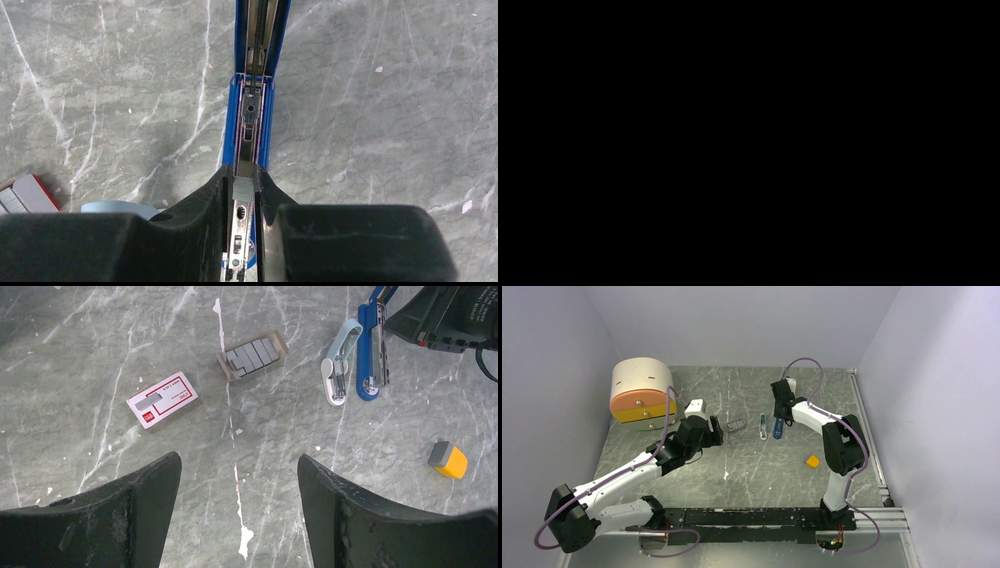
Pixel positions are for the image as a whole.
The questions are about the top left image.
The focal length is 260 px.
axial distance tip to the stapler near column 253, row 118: 3.5 cm
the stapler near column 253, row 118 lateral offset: right: 0.6 cm
